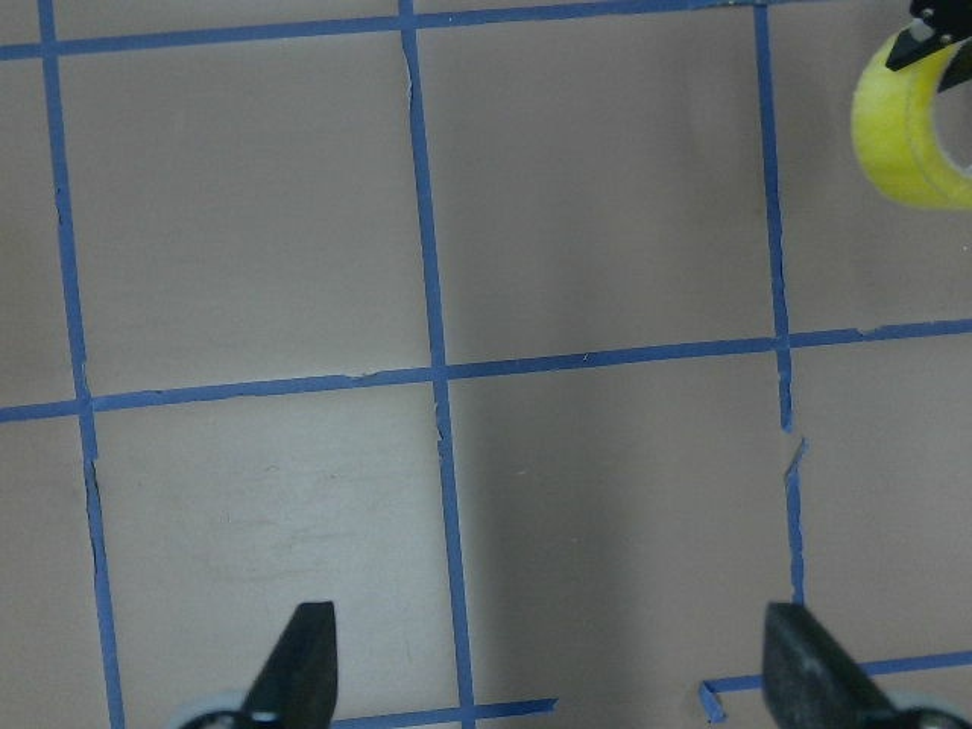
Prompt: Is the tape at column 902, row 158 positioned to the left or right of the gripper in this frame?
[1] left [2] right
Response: [2] right

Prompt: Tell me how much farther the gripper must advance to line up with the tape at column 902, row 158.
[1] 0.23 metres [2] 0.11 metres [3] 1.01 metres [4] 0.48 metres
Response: [1] 0.23 metres

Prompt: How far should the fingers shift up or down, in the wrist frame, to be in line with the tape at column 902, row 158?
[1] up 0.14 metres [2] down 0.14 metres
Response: [1] up 0.14 metres

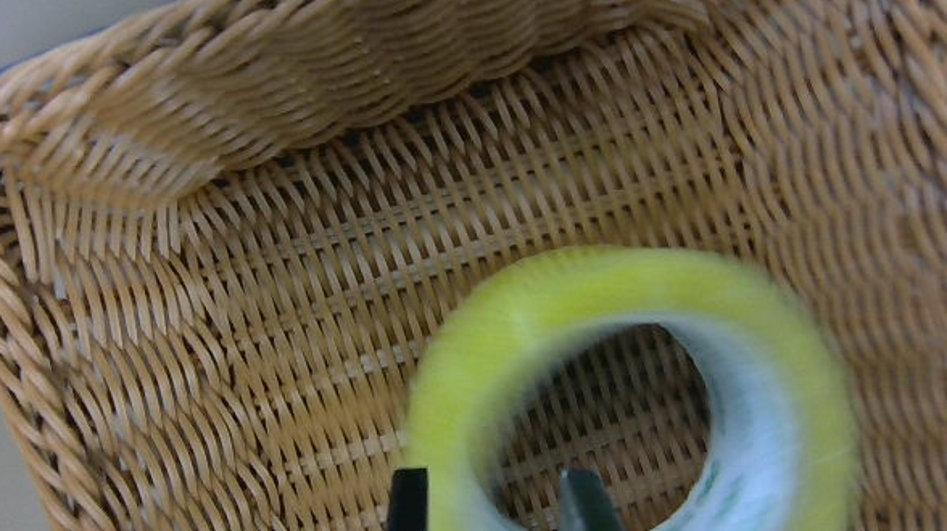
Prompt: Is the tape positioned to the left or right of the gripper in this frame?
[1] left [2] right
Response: [2] right

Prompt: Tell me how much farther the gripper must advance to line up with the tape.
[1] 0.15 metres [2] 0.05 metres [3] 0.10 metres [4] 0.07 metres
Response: [2] 0.05 metres

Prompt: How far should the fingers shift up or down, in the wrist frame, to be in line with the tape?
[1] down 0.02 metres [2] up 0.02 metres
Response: [1] down 0.02 metres

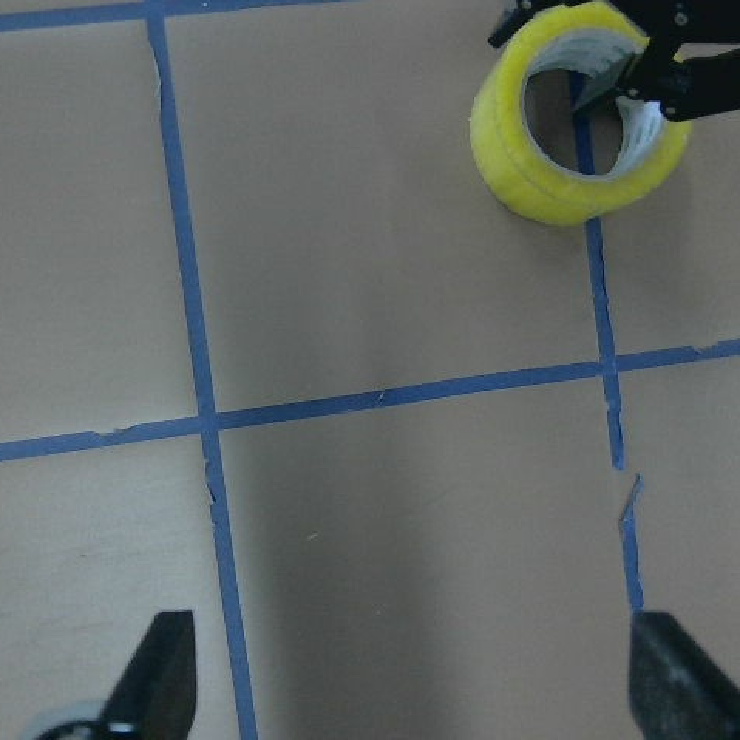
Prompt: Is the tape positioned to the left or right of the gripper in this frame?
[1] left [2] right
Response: [2] right

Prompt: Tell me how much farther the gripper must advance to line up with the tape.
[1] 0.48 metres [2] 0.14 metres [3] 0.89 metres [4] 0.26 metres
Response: [4] 0.26 metres

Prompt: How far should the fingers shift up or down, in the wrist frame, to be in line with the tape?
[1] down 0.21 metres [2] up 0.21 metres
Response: [2] up 0.21 metres

